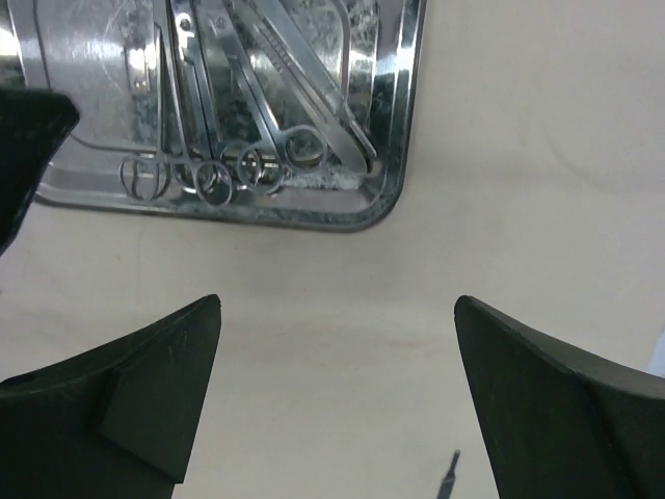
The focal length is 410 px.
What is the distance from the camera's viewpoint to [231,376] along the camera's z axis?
0.304 m

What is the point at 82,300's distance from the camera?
0.945ft

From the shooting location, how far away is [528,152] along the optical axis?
22.5cm

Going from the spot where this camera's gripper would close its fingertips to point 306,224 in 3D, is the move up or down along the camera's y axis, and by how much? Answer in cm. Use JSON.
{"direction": "up", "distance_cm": 3.7}

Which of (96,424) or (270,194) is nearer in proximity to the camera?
(96,424)

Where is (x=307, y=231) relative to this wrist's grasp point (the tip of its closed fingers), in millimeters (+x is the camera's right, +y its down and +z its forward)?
(-19, -33, 104)

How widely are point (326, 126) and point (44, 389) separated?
19.0 centimetres

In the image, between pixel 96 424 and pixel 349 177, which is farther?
pixel 349 177

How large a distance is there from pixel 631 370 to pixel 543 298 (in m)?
0.193

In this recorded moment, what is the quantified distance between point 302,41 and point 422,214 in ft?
0.378

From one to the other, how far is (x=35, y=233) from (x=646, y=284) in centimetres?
39.5

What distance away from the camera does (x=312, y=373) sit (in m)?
0.297

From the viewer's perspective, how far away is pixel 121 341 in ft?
0.328

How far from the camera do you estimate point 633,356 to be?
270 mm

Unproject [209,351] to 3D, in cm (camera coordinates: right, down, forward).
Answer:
(-4.4, 3.2, 13.6)

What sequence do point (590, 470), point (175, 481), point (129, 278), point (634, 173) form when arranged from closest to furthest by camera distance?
point (590, 470), point (175, 481), point (634, 173), point (129, 278)

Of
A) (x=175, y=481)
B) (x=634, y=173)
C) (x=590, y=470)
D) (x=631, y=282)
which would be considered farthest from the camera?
(x=631, y=282)

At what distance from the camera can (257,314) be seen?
281mm

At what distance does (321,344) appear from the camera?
0.938 feet

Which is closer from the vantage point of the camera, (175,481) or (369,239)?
(175,481)

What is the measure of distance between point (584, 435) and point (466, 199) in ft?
0.596

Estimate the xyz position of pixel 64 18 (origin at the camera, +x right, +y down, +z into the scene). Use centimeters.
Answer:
(-14.8, -12.8, 21.7)

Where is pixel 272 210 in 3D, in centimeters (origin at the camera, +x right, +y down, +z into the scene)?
(-4.1, -2.8, 24.9)

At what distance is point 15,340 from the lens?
0.307 meters

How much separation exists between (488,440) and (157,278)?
23.4cm

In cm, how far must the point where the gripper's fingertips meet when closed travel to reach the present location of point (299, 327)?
13.9

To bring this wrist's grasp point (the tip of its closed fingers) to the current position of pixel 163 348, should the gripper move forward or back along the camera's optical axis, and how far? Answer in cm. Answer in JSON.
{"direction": "back", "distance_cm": 4.8}
